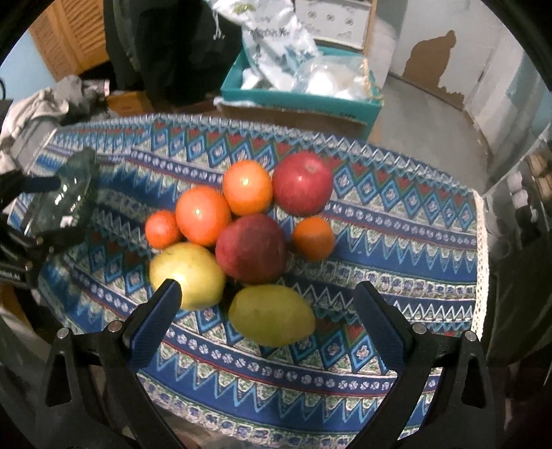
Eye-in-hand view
The Euclidean distance from the patterned tablecloth at x=397, y=263 to the bright red apple at x=304, y=183 measures 0.16 m.
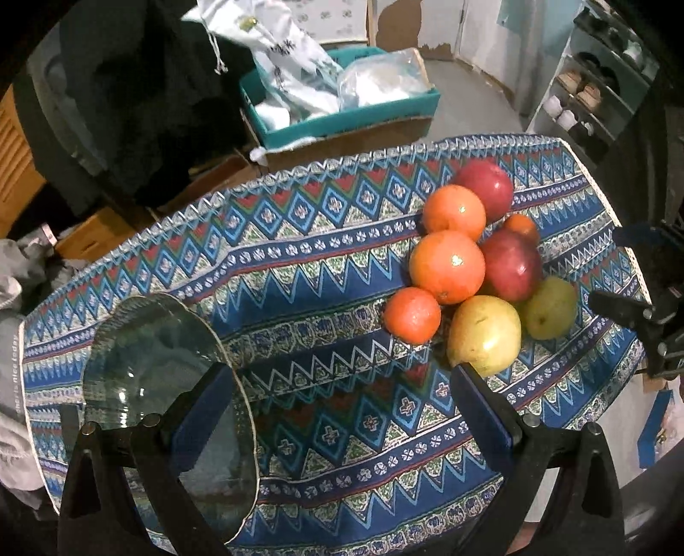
The Euclidean distance from the surface at x=329, y=483 to the surface at x=259, y=436 measures 0.07 m.
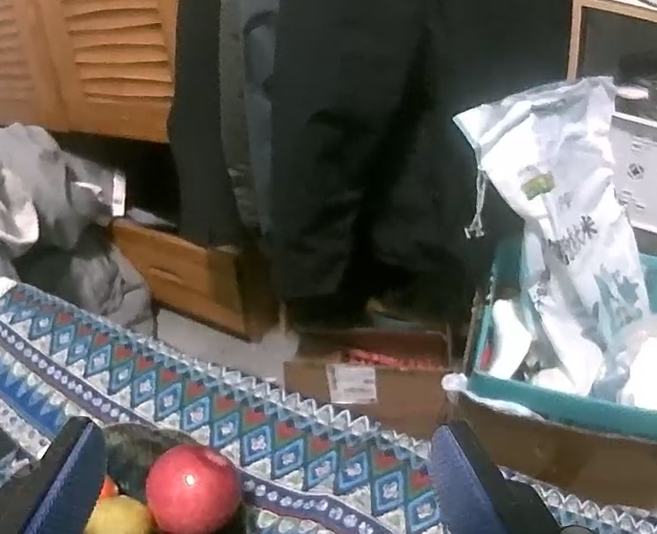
The Euclidean distance from the surface at x=183, y=307 to the top apple at x=192, y=492 measures 0.80 m.
